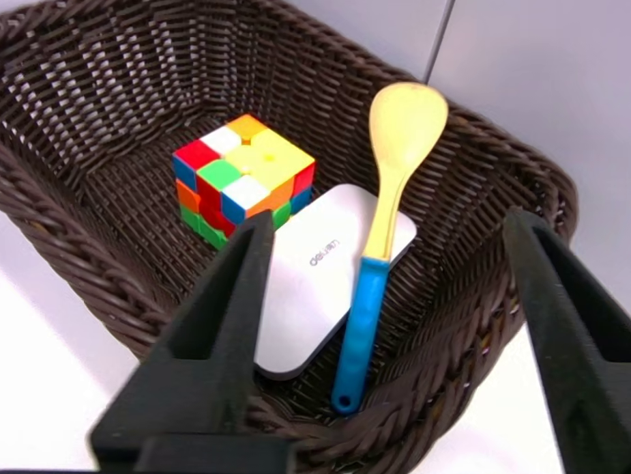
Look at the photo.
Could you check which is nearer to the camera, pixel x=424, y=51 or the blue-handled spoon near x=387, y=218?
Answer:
blue-handled spoon near x=387, y=218
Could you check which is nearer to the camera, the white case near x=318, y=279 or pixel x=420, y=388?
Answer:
pixel x=420, y=388
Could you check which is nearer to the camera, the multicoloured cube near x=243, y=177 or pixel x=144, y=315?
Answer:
pixel x=144, y=315
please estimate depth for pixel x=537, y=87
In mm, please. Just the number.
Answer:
216
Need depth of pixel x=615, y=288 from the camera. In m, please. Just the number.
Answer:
0.236
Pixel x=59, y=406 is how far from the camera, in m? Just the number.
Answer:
0.224
